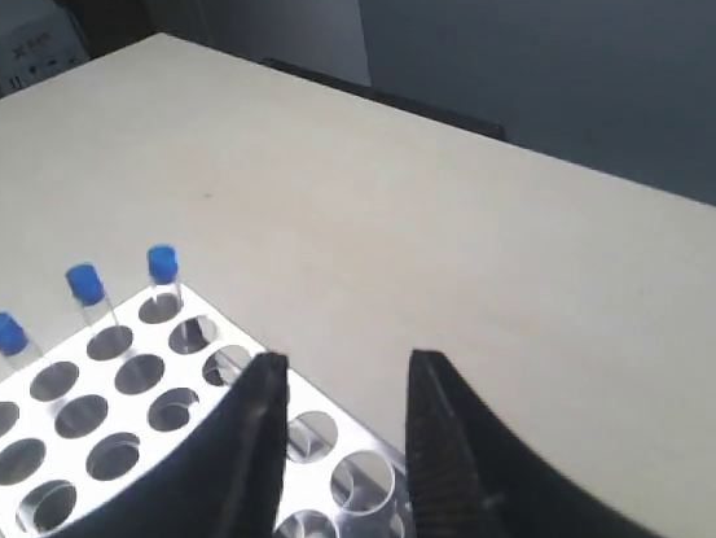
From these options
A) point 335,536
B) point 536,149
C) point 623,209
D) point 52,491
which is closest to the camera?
point 335,536

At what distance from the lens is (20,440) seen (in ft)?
0.822

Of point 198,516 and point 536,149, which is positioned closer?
point 198,516

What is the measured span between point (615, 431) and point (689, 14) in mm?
507

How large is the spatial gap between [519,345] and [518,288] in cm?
4.6

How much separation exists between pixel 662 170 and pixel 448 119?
33.2 cm

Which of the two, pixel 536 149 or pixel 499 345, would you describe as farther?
pixel 536 149

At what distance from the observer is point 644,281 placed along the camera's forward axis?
384 millimetres

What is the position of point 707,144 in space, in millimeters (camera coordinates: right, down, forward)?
(380, -136, 697)

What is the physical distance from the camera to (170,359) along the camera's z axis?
27.1 centimetres

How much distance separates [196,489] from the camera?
0.243 feet

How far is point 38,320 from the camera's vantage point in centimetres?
43.6

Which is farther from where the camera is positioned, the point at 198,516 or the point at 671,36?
the point at 671,36

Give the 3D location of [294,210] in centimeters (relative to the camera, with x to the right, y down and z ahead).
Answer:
(-4.9, -4.5, 49.2)

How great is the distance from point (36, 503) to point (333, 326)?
0.635ft

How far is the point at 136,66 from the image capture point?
2.596 ft

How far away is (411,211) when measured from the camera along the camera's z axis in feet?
1.537

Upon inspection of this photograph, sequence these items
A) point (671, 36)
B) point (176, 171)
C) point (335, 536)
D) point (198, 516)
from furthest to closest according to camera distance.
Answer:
point (671, 36), point (176, 171), point (335, 536), point (198, 516)

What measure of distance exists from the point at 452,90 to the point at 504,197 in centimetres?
54.7

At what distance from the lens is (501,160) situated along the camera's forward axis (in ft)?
1.661

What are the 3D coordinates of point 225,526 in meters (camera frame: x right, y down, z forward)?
(-0.013, 0.026, 0.067)

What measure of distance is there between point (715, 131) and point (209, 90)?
548 mm

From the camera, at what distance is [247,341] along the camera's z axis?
271 millimetres
